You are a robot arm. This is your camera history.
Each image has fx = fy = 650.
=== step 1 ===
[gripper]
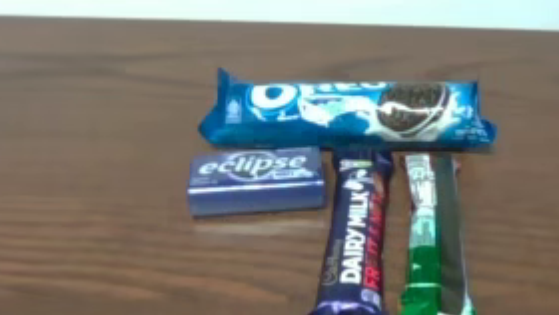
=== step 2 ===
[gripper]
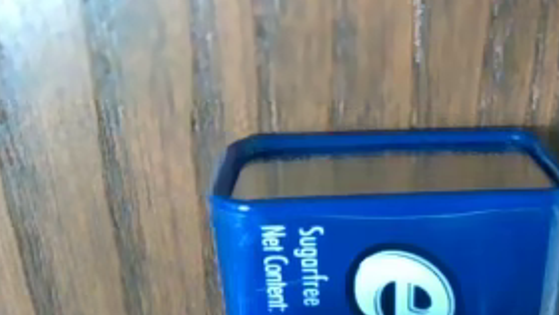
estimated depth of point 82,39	3 inches
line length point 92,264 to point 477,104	2 inches
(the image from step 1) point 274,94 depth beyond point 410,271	4 inches
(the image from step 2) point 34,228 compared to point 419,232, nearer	Point 419,232
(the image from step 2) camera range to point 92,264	4 inches
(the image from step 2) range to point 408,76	3 inches
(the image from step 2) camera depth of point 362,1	3 inches
